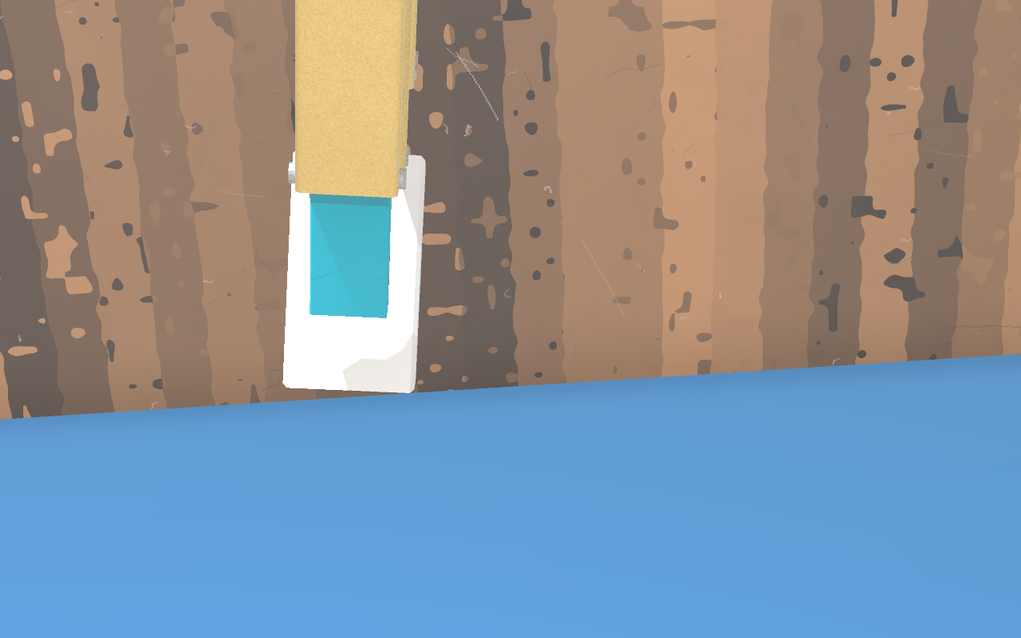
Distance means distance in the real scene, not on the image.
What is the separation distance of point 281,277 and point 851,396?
1.051ft

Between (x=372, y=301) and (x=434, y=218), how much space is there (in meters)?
0.490

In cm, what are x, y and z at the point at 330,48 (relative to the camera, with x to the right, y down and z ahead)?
(-3.7, -5.5, 31.7)

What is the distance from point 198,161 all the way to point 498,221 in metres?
0.164

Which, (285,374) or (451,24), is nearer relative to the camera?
(285,374)

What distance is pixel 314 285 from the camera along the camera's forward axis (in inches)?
14.17

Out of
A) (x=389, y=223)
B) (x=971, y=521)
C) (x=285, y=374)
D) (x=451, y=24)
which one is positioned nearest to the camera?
(x=389, y=223)

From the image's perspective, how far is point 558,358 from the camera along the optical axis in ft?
2.903

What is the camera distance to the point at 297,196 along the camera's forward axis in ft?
1.242

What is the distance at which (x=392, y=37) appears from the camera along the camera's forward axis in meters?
0.316

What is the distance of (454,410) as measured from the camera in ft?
2.824

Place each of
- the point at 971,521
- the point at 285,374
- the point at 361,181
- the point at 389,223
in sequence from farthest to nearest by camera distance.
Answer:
the point at 971,521 > the point at 285,374 > the point at 389,223 > the point at 361,181

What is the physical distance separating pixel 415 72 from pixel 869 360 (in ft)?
1.816

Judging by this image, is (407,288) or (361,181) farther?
(407,288)

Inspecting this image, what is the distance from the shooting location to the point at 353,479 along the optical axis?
0.785 meters

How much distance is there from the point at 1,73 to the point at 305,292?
0.490 m

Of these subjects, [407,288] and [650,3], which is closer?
[407,288]

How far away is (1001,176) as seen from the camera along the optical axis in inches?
34.14

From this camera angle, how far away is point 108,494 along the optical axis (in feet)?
2.560

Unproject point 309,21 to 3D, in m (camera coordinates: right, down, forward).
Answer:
(-0.041, -0.060, 0.314)

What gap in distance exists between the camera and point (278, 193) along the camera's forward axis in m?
0.838

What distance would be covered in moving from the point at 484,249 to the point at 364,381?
48.1 cm

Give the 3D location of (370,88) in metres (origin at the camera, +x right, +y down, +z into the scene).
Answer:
(-0.029, -0.047, 0.321)
